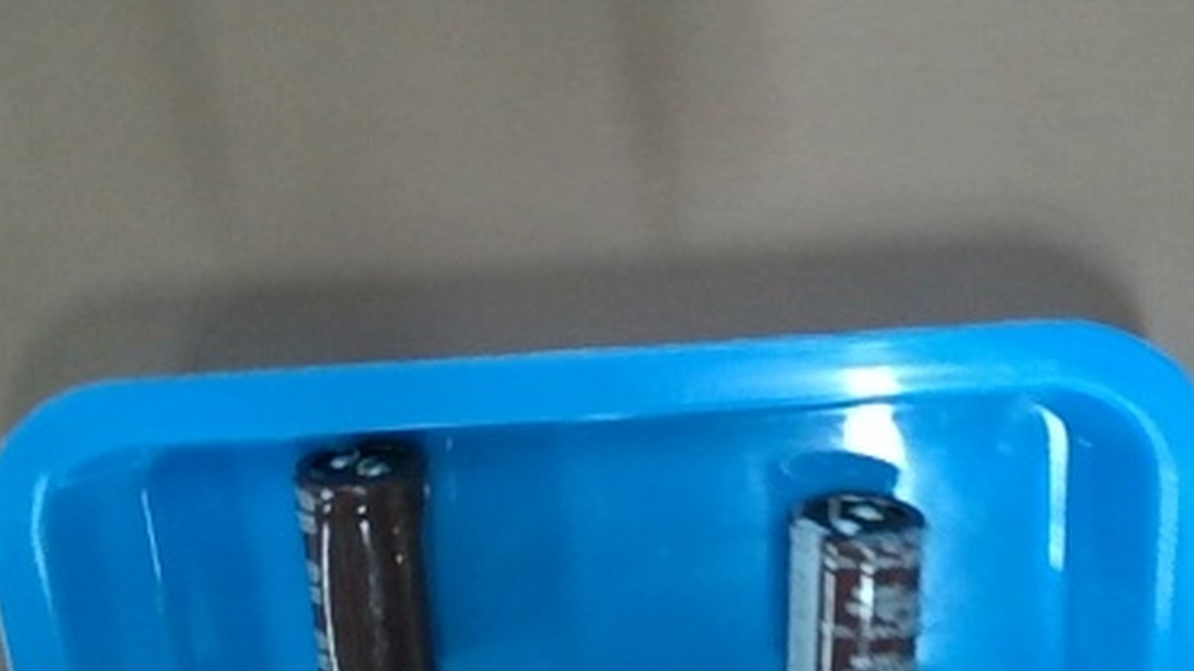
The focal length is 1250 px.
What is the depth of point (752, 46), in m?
0.264
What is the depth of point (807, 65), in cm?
26.5
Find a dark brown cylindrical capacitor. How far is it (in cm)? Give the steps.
Position in the image: (361, 492)
Edge pixels: (314, 593), (426, 585)
Span in pixels = √((426 − 314)² + (593 − 585)²) = 112 px
Actual span ≈ 2.4 cm
Distance = focal length × actual span / span in pixels = 1250 × 2.4 / 112 = 26.8 cm
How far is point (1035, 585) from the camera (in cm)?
29.3
